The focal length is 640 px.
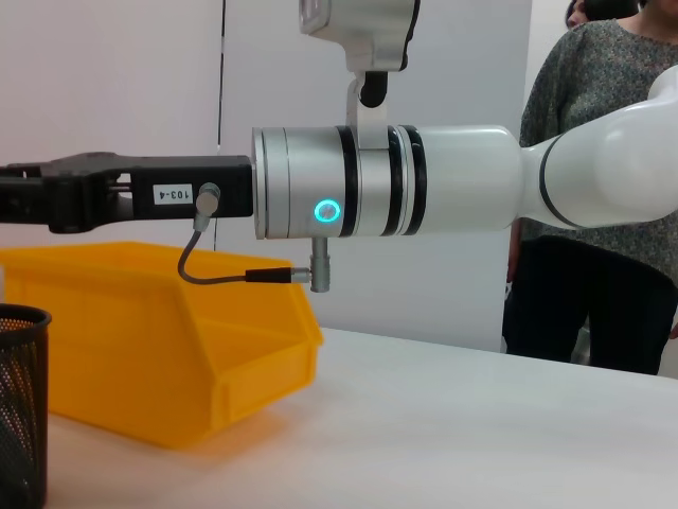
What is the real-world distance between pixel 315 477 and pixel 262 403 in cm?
6.6

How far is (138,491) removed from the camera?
38.5cm

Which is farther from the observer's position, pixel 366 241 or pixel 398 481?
pixel 366 241

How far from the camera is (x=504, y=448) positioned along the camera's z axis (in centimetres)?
48.2

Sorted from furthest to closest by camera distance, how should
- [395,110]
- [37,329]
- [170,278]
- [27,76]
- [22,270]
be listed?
1. [395,110]
2. [27,76]
3. [22,270]
4. [170,278]
5. [37,329]

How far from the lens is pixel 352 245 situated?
33.84 inches

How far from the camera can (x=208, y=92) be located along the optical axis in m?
0.864

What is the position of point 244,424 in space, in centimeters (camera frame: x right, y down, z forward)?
(-6.8, 12.9, 49.9)

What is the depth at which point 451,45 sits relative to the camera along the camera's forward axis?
0.806 m

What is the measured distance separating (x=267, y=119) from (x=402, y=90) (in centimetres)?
18.6

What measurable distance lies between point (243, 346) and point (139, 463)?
0.466 ft

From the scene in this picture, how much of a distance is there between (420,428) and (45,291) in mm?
301

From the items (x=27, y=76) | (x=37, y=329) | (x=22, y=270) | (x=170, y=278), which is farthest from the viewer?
(x=27, y=76)

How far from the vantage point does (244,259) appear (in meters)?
0.542

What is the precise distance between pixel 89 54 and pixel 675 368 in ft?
6.358

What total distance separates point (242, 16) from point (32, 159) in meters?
0.391

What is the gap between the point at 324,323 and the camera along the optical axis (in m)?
0.876

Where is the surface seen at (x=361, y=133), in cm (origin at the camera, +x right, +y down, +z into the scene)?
(1.6, -6.5, 34.0)

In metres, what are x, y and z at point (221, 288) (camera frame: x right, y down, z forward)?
(-0.094, 0.027, 0.552)

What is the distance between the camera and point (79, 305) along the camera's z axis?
458 millimetres

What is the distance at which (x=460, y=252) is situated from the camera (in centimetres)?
82.4

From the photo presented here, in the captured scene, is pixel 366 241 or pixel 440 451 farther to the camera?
pixel 366 241

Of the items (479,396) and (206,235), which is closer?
(479,396)
